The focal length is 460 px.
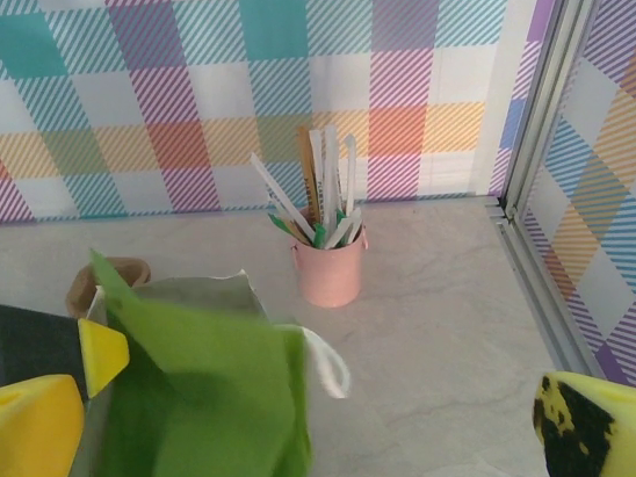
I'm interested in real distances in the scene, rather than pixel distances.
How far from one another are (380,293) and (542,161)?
34.3cm

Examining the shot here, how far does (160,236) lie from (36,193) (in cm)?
24.7

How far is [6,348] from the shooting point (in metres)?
0.175

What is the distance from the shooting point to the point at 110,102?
672 millimetres

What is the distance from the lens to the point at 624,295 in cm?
55.9

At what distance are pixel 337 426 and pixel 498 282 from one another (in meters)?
0.311

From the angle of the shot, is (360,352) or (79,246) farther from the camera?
(79,246)

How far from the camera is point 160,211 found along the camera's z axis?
82.0 cm

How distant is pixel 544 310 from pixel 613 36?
35.5cm

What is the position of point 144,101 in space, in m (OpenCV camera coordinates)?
(-0.263, -0.208, 0.673)

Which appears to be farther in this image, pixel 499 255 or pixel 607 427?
pixel 499 255

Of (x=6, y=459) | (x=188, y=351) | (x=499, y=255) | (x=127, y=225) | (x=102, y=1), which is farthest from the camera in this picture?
(x=127, y=225)

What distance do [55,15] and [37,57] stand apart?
7.2cm

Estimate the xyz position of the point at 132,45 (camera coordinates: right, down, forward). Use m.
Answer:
(-0.258, -0.268, 0.614)

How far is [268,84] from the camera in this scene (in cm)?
66.2

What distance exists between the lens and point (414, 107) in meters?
0.700

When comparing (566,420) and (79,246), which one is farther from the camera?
(79,246)

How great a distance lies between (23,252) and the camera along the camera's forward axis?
2.438 ft

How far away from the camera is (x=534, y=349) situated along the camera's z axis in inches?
22.82

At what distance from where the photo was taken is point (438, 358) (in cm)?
57.7

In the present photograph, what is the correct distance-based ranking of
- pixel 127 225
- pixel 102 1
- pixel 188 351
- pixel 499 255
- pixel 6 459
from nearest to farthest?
pixel 6 459 < pixel 188 351 < pixel 102 1 < pixel 499 255 < pixel 127 225

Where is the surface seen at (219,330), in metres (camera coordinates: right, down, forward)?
(-0.049, 0.046, 0.227)
